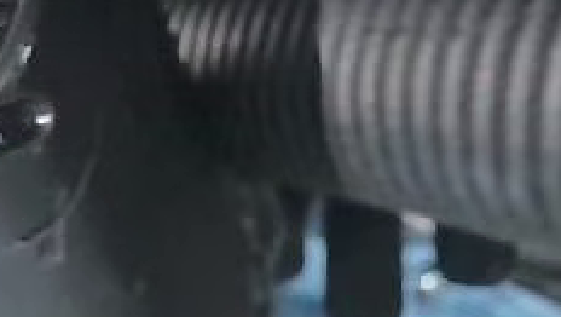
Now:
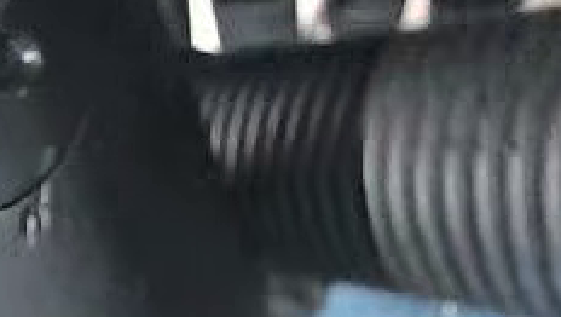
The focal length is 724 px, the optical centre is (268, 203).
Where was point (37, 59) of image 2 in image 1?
moved
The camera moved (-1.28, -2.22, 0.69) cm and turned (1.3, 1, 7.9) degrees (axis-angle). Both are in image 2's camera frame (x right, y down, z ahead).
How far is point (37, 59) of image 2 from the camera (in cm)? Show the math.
Same point in image 1: it moved, so can't triangulate
Depth ~ 5.4 cm
